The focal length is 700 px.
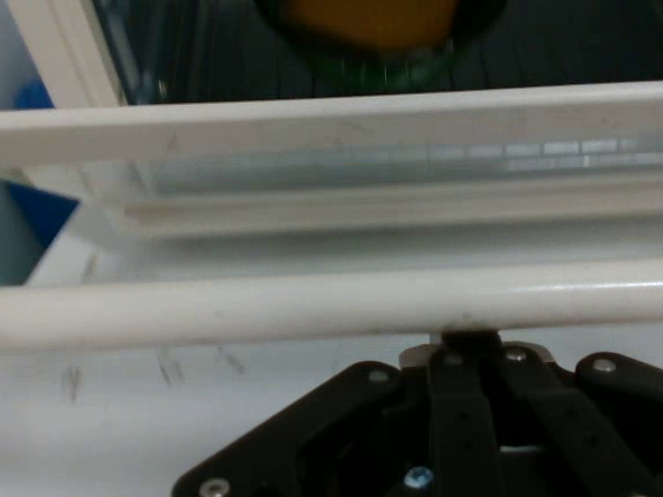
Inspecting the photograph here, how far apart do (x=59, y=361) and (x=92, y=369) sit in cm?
2.1

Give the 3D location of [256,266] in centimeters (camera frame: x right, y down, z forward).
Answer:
(-4.7, 1.2, 44.1)

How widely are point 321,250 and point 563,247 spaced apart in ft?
0.506

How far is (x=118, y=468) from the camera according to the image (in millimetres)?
362

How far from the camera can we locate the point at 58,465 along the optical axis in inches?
14.35

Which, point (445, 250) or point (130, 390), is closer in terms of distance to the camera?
point (130, 390)

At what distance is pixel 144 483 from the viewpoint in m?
0.357

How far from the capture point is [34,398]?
390 millimetres

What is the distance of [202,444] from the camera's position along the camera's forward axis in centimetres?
36.8

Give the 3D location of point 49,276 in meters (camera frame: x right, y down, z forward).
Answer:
(-0.176, 0.017, 0.441)

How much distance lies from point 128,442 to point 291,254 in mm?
148

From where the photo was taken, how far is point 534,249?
0.442 meters

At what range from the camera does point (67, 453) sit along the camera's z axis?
1.209 feet

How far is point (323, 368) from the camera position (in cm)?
39.3

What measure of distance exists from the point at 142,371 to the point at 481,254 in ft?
0.711

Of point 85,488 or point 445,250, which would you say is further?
point 445,250

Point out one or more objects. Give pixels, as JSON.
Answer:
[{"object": "orange-yellow block", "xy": [360, 6]}, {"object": "dark green plate", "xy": [376, 69]}]
